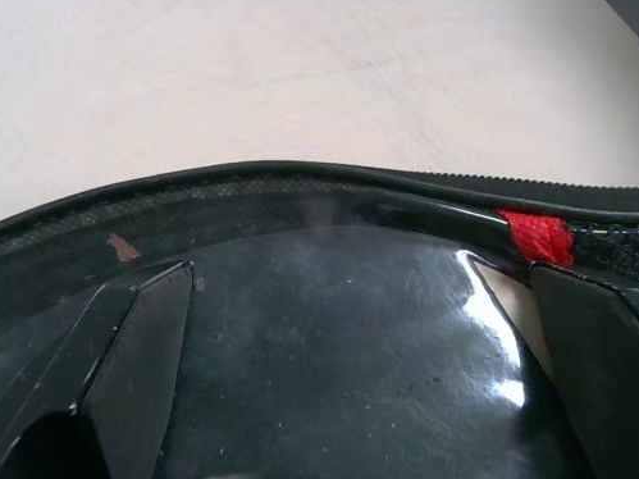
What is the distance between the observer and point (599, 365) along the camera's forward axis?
7.8cm

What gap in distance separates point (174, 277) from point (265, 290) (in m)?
0.019

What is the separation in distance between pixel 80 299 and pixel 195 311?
25 millimetres

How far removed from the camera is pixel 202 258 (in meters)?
0.108

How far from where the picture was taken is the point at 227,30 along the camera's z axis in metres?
0.169

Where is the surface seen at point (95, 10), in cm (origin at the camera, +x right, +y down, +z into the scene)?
(-7.8, -8.0, 17.4)

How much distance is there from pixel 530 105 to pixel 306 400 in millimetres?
109

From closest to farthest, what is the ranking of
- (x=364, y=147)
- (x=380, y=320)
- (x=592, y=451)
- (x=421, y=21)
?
(x=592, y=451)
(x=380, y=320)
(x=364, y=147)
(x=421, y=21)

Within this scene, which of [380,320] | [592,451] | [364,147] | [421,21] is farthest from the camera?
[421,21]

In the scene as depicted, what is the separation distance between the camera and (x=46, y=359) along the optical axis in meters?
0.065

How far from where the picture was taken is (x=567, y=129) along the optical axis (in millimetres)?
141

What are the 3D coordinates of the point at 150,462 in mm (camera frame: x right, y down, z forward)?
(-26, 34, 76)

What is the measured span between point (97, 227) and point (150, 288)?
0.035 metres

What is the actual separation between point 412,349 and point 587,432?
3.2cm

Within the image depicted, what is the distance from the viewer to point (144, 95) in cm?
14.7

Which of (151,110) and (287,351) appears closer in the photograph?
(287,351)

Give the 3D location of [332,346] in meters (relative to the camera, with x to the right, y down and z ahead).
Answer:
(0.003, 0.021, 0.098)

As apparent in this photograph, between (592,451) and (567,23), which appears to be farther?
(567,23)

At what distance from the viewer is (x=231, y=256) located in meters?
0.108

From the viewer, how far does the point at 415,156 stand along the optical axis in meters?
0.134

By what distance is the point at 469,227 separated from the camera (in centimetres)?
10.4

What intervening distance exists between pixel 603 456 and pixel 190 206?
9.0 cm

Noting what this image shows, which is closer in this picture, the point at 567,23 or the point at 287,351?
the point at 287,351
